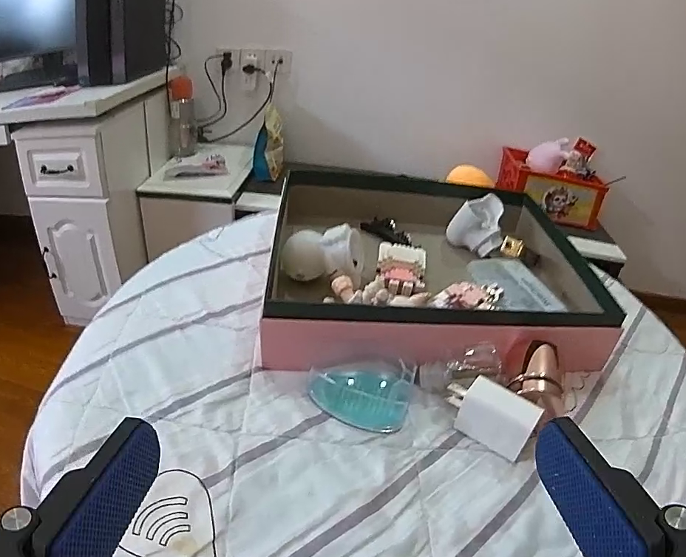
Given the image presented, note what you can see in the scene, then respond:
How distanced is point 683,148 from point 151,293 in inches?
71.92

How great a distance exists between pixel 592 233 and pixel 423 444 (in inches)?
51.01

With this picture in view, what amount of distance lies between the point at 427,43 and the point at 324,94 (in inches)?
14.59

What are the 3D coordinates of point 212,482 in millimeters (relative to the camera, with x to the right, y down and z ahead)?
(-74, 115, 231)

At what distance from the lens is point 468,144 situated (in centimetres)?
143.6

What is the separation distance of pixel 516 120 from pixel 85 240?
137.9 cm

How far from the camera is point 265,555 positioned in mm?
198

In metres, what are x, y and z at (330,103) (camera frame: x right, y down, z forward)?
(-0.039, -0.567, 1.397)

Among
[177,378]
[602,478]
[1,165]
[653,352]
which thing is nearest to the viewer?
[602,478]

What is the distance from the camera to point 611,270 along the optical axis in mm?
1220

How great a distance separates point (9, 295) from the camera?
1376 millimetres

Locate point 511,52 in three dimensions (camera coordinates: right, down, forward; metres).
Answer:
(0.537, -0.725, 1.254)

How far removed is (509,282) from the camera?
0.372 m

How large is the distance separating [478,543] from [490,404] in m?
0.086

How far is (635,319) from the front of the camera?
398 millimetres

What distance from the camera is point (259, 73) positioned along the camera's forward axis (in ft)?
4.414

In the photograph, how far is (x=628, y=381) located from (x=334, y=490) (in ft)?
0.867

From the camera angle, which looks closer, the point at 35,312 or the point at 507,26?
the point at 507,26

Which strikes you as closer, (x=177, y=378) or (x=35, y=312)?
(x=177, y=378)

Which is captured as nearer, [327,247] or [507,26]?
[327,247]

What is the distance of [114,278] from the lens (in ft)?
3.897

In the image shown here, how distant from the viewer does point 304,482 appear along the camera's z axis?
240mm

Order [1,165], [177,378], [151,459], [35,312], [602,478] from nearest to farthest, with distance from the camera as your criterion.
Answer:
[602,478] < [151,459] < [177,378] < [35,312] < [1,165]
